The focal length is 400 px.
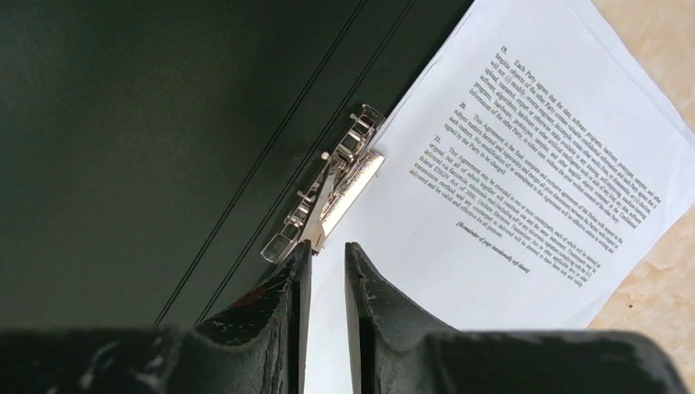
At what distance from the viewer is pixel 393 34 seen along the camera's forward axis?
0.194 metres

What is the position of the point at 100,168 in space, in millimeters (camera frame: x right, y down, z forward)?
(-119, -14, 187)

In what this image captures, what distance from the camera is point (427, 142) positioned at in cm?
21.7

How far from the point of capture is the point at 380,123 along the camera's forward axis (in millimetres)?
208

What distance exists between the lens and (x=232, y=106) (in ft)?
0.622

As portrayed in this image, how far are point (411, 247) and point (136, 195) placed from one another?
0.504 feet

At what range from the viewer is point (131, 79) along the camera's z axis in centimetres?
17.7

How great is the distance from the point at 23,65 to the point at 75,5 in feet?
0.116

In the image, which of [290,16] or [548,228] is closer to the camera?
[290,16]

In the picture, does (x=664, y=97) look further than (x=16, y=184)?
Yes

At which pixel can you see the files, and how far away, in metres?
(535,173), 0.240 metres

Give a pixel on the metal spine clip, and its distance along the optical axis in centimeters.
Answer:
[330, 187], 21.0 centimeters

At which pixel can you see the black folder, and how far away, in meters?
(132, 108), 0.181 meters

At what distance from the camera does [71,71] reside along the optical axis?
170mm

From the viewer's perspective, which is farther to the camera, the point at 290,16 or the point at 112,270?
the point at 112,270

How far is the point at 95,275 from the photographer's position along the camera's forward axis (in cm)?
20.5

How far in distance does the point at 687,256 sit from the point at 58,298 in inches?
16.24

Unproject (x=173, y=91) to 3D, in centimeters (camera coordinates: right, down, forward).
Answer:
(-8.1, -4.9, 18.2)

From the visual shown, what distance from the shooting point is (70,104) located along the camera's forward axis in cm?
17.5

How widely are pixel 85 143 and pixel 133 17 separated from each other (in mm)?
62
